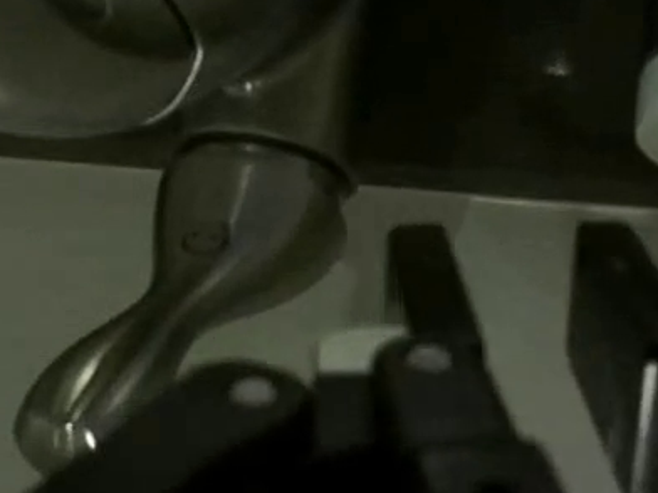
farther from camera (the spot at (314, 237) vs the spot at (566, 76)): The spot at (566, 76).
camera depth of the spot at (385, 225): 41 centimetres.
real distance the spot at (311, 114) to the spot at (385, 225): 12 centimetres.
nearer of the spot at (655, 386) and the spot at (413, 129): The spot at (655, 386).
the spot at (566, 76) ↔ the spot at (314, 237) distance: 14 centimetres.
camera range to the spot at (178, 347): 28 centimetres.
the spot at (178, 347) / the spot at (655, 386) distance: 15 centimetres.
